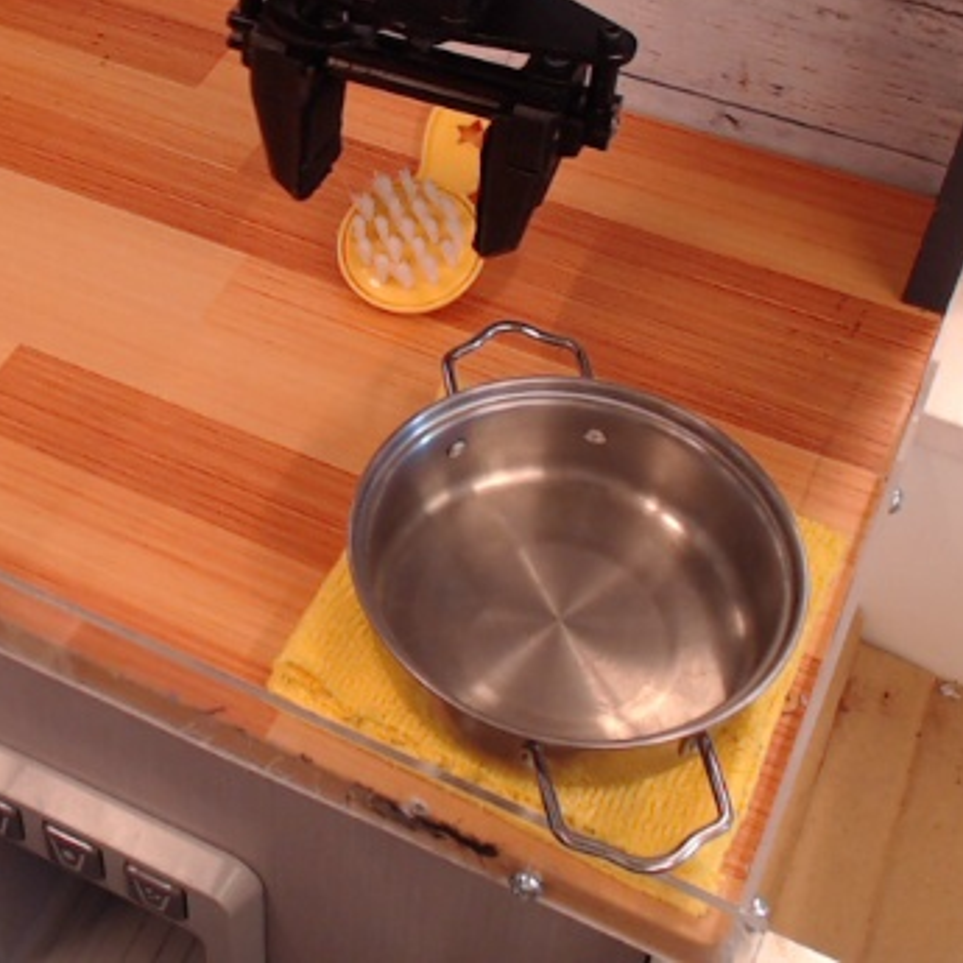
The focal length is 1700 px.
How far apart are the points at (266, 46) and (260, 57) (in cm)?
0.4
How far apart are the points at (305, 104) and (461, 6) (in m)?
0.056
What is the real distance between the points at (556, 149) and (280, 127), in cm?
7.1
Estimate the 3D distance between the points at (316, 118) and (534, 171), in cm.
6.4
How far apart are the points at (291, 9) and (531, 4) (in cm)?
5.9
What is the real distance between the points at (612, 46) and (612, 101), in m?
0.018
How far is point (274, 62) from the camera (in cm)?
42.0
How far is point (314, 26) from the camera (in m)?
0.425
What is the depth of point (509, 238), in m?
0.425
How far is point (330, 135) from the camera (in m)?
0.458
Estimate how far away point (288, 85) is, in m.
0.423
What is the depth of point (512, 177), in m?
0.410
